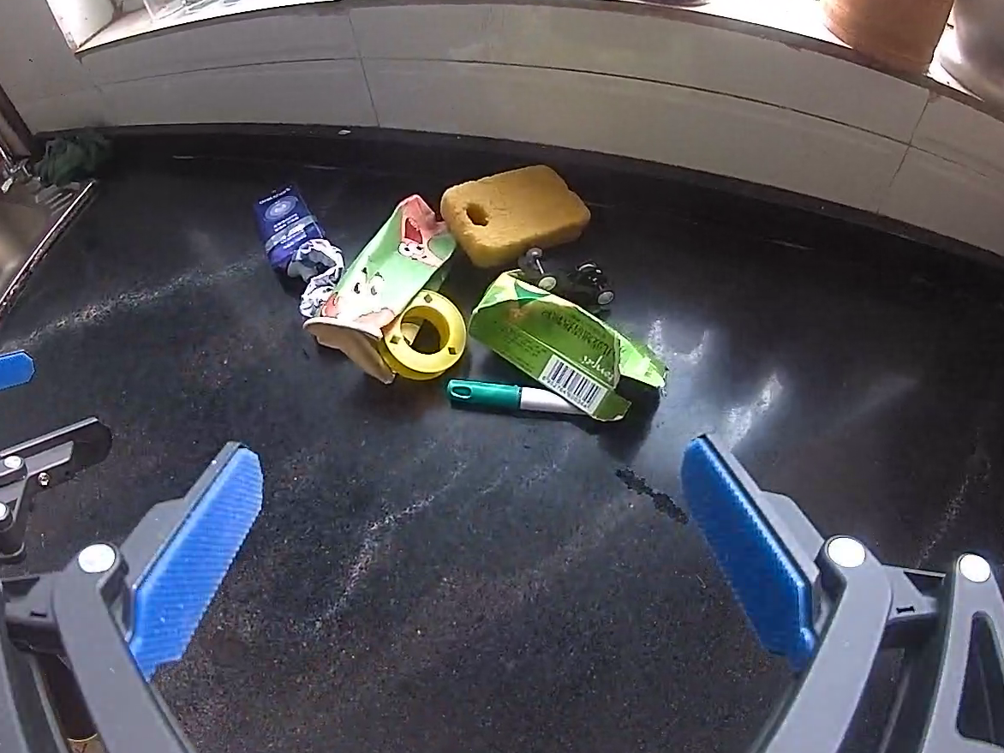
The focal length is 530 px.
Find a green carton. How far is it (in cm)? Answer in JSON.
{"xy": [554, 339], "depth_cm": 32.0}
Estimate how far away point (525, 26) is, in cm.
34.1
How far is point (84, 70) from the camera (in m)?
0.513
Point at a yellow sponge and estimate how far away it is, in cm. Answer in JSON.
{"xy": [502, 216], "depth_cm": 36.7}
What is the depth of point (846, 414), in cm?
29.2
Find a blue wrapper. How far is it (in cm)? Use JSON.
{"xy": [288, 224], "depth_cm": 43.9}
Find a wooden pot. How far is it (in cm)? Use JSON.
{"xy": [873, 11], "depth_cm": 22.6}
